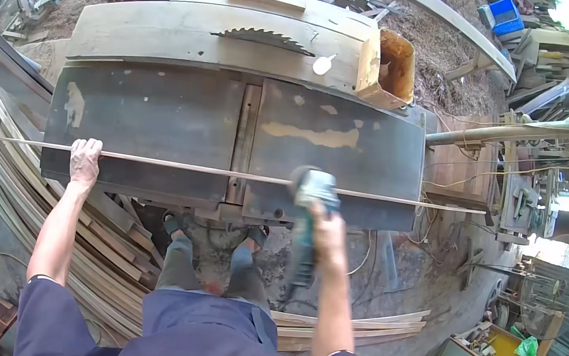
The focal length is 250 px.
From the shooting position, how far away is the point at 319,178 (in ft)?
1.703

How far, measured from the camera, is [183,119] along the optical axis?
55.8cm

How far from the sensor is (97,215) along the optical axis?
1.041 meters

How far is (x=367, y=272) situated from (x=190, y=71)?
1624 mm

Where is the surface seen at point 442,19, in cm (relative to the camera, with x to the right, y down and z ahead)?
(108.9, -103.0, 111.5)

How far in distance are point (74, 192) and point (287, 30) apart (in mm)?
666

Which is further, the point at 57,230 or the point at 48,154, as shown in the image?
the point at 48,154

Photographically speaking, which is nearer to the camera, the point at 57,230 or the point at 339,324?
the point at 57,230

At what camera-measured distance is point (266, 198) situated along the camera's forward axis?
622 millimetres

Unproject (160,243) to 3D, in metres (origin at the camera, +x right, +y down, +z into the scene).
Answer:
(-0.687, 0.371, 1.210)

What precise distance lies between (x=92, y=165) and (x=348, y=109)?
2.253 feet

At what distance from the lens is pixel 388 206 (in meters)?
0.727

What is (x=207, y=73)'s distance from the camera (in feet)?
1.844

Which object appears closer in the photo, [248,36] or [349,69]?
[248,36]

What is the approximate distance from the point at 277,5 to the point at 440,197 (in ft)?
5.738

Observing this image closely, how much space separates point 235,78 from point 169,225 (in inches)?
36.33

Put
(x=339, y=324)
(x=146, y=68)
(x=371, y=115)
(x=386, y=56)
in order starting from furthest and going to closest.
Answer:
1. (x=371, y=115)
2. (x=386, y=56)
3. (x=146, y=68)
4. (x=339, y=324)

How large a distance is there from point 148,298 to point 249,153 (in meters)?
0.472

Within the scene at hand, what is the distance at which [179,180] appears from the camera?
0.568m

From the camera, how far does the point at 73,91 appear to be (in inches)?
18.21

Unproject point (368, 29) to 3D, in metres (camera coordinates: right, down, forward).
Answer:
(0.290, -0.479, 0.664)

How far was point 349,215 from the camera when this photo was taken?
691 millimetres

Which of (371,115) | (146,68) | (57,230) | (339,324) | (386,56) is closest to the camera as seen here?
(57,230)
